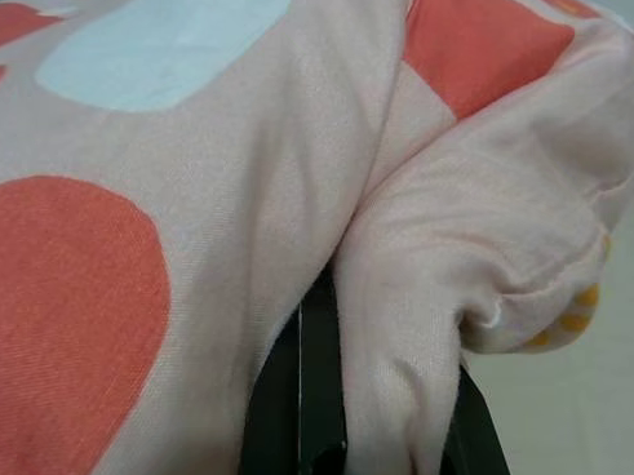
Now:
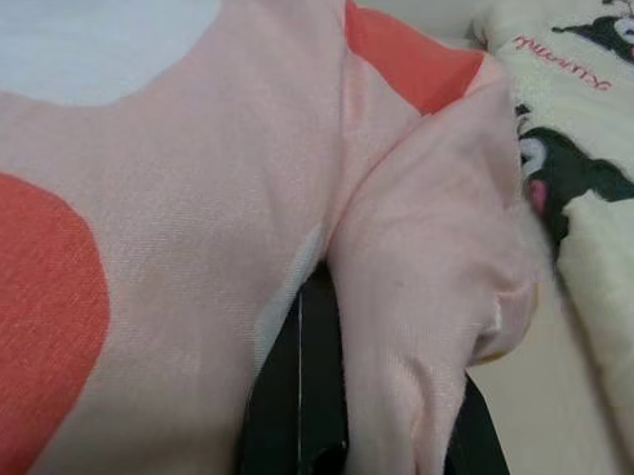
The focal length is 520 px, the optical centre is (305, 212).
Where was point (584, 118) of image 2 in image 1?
out of view
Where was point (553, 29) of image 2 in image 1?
out of view
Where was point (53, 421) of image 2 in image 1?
moved
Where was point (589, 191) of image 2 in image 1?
out of view
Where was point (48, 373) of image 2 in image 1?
moved
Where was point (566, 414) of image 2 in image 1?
out of view
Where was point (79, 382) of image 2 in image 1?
moved
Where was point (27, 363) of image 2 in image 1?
moved
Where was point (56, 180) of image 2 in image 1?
moved
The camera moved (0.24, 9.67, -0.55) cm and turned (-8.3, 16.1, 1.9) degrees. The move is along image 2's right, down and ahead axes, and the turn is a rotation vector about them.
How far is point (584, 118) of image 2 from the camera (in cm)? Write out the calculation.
In image 1: out of view, so can't triangulate
Estimated depth: about 63.6 cm
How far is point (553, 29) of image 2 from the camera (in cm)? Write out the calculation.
In image 1: out of view, so can't triangulate
Estimated depth: about 81.2 cm
